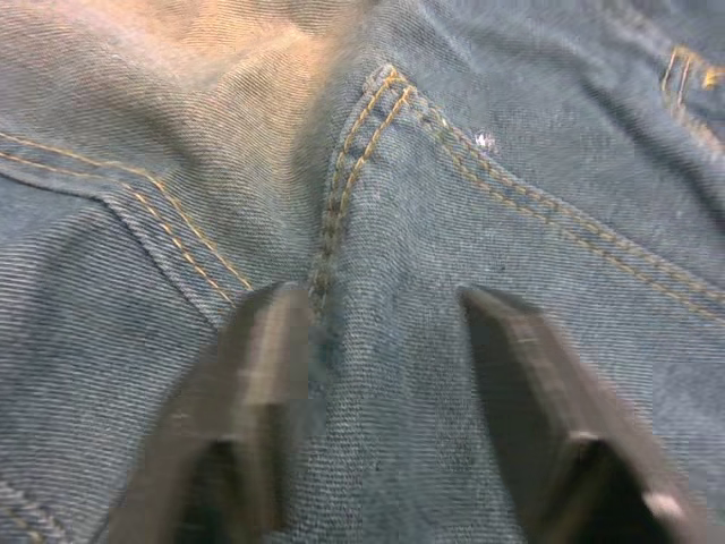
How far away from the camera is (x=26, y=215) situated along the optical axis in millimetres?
106

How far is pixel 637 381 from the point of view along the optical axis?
11.3 centimetres

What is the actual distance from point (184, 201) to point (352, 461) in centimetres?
7.6

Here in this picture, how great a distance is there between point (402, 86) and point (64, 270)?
10.1cm

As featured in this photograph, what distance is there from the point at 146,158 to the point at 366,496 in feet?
0.330

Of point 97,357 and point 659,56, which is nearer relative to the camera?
point 97,357

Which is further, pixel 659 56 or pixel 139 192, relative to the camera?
pixel 659 56

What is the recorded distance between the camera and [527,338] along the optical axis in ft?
0.232

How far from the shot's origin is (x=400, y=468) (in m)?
0.095

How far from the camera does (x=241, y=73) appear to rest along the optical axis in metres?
0.132

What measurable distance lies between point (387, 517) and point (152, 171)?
10.1 cm

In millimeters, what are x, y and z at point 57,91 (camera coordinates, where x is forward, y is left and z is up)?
(124, 86, 50)

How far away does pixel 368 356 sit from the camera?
0.331 ft

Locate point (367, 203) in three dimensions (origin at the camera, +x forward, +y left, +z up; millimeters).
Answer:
(115, -1, 17)

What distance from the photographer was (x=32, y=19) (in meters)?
0.126

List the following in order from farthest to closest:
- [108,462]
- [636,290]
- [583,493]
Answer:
[636,290] → [108,462] → [583,493]

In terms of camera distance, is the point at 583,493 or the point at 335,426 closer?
the point at 583,493

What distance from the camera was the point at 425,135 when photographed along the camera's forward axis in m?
0.129

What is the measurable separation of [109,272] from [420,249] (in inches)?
3.02

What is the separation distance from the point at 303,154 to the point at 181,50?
0.175 feet

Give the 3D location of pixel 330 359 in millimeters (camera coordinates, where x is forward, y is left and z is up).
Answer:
(99, 7, -20)

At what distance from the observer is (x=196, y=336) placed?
10.2 centimetres

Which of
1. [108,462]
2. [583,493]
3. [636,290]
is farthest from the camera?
[636,290]
